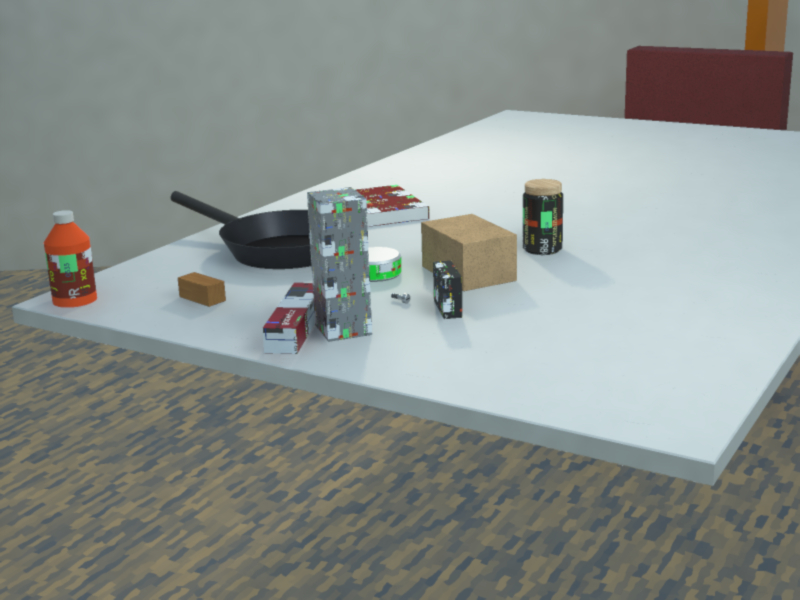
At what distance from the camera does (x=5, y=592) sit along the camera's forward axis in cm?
262.7

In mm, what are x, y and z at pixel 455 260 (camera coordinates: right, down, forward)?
(88, -62, 1772)

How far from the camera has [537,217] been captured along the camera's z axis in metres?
1.900

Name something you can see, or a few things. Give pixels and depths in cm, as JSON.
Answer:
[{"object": "block", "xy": [201, 289], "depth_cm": 173.8}, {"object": "bottle", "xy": [69, 263], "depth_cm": 173.3}]

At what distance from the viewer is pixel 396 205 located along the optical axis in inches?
85.17

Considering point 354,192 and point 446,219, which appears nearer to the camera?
point 354,192

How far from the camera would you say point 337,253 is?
154.8 cm

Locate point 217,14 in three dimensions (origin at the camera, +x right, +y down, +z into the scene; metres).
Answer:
(-0.747, -1.168, 4.590)

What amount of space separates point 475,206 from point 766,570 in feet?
3.741

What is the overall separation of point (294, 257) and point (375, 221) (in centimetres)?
28.9

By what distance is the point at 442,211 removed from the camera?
2.209 metres

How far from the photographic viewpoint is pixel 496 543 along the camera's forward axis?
275.5 cm

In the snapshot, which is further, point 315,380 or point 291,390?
point 291,390

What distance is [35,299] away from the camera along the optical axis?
1.797 meters

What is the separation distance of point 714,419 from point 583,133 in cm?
163.9

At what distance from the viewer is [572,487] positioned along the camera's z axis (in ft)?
9.840

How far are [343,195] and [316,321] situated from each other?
19.9 centimetres

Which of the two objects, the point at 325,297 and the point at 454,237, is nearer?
the point at 325,297
